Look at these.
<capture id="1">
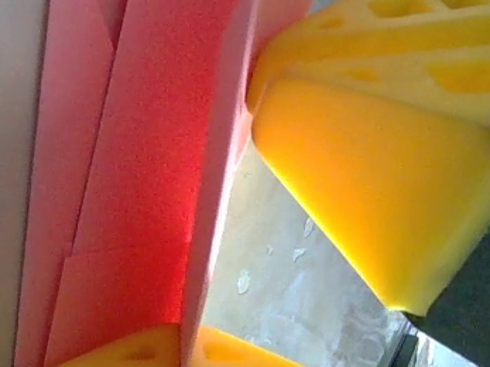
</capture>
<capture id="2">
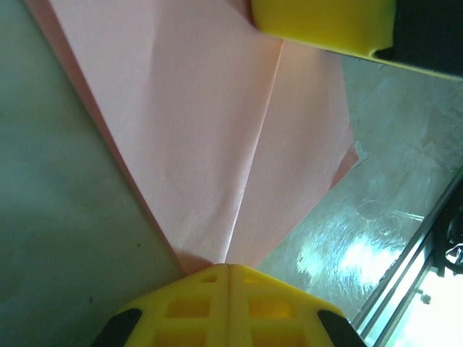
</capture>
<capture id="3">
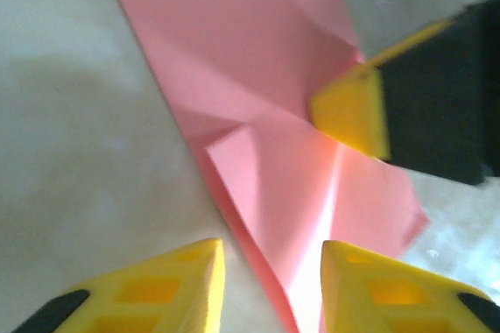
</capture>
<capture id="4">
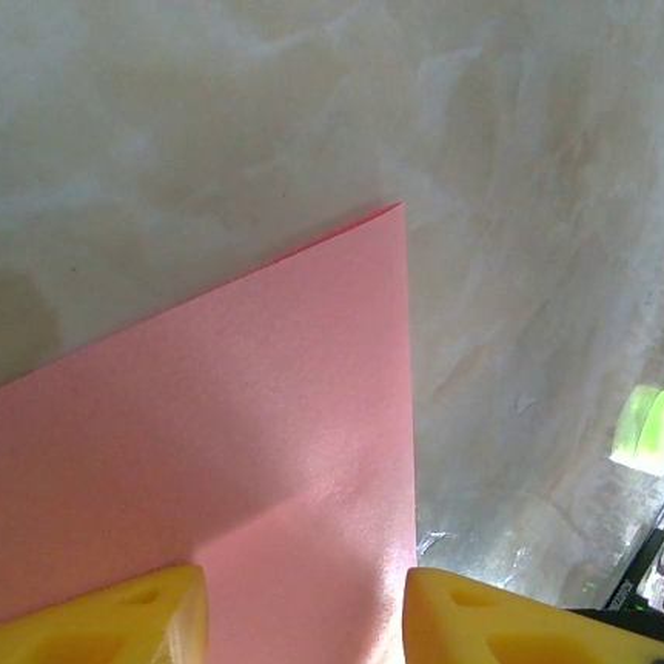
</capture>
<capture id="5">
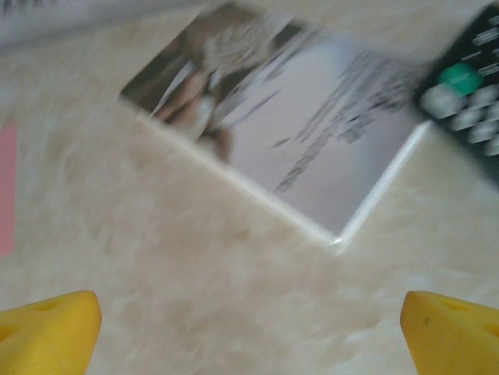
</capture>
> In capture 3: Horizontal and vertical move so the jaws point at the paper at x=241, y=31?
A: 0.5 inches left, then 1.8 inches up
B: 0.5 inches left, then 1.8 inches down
A
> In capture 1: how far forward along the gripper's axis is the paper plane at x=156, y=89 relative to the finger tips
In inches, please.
0.5 inches.
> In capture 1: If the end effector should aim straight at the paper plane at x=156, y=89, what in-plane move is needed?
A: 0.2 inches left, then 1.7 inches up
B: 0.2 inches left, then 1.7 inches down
A
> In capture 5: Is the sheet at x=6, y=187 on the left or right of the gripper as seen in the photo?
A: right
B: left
B
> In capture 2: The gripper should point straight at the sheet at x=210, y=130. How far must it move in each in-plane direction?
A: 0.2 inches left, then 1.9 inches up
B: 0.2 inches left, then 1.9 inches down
A
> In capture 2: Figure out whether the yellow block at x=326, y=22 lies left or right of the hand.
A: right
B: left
A
